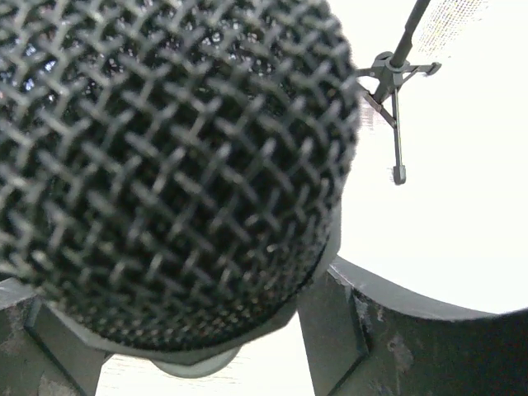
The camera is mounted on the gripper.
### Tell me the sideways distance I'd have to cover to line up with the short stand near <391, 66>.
I'd say 7.7 in right.

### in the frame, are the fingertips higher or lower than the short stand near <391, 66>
In the frame, the fingertips appear lower than the short stand near <391, 66>.

